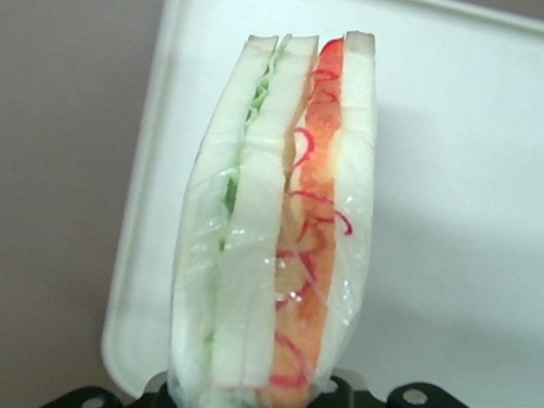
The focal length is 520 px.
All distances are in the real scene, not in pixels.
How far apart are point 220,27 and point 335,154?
17.7 cm

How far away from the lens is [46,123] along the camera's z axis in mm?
312

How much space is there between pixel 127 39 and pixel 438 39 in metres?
0.176

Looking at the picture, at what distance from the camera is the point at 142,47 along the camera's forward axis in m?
0.297

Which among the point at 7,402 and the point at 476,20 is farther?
the point at 7,402

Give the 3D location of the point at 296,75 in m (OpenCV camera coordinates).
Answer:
(0.008, -0.041, 0.163)

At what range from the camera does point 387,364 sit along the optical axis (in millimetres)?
312

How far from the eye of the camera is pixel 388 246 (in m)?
0.299

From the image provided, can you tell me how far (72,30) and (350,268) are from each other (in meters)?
0.249

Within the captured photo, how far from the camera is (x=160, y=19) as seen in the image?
0.293 meters

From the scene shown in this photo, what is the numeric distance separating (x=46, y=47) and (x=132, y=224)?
0.376 ft

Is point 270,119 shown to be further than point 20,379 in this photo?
No

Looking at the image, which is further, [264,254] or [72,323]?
[72,323]

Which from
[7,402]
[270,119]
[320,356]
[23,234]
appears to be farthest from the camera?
[7,402]

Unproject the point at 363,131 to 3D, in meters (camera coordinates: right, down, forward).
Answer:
(0.026, -0.021, 0.146)

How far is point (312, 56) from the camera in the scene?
172 millimetres

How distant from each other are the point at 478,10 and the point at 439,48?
0.095 ft

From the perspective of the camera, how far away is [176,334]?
11.8 cm

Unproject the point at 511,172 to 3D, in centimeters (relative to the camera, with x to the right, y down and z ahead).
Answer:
(13.6, -1.8, 28.4)

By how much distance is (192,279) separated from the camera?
121 mm

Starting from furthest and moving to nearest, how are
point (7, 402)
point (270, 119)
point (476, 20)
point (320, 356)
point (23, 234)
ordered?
point (7, 402), point (23, 234), point (476, 20), point (270, 119), point (320, 356)

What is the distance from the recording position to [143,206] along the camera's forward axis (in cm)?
31.1

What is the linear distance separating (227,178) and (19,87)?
0.761 ft
